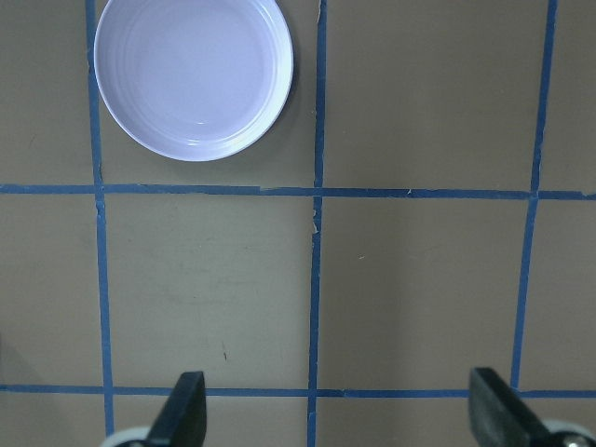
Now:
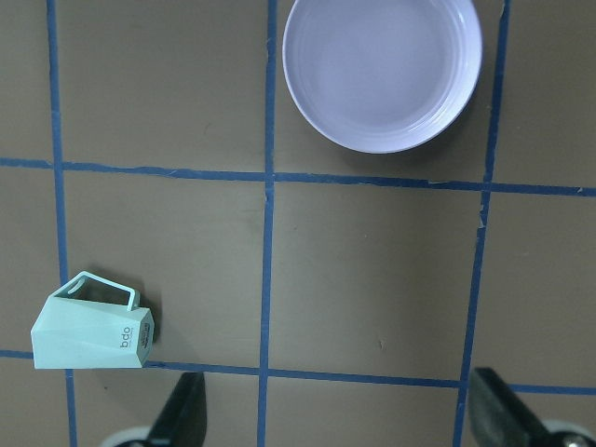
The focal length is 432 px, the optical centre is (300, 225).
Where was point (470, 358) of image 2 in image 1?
[317, 365]
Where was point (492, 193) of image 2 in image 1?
[323, 198]
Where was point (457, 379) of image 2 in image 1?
[306, 387]
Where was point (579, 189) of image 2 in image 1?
[409, 191]
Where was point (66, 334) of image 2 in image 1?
out of view
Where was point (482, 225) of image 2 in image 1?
[317, 231]
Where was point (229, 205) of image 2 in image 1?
[60, 218]
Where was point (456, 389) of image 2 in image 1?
[306, 398]
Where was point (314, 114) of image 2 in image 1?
[133, 123]
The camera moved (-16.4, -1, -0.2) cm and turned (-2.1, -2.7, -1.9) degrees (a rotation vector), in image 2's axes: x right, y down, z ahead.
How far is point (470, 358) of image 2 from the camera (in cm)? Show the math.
Same point in image 1: (317, 365)
Lens distortion: small
Without the rotation = (317, 365) rotated by (2.1, 2.7, 1.9) degrees = (333, 349)
Shift in x = 333 - 470 = -137 px
Pixels from centre = 333 - 300 = 33 px
Depth = (focal length · move right - pixels from centre · move ahead) / shift = (432 · (-16.4) - 33 · (-0.2)) / (-137) = (-7084.8 - (-6.6)) / (-137) = -7078.2 / (-137) = 51.7 cm
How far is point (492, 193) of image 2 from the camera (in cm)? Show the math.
Same point in image 1: (323, 198)
Lens distortion: small
Without the rotation = (323, 198) rotated by (2.1, 2.7, 1.9) degrees = (345, 183)
Shift in x = 345 - 492 = -147 px
Pixels from centre = 345 - 300 = 45 px
Depth = (focal length · move right - pixels from centre · move ahead) / shift = (432 · (-16.4) - 45 · (-0.2)) / (-147) = (-7084.8 - (-9)) / (-147) = -7075.8 / (-147) = 48.1 cm
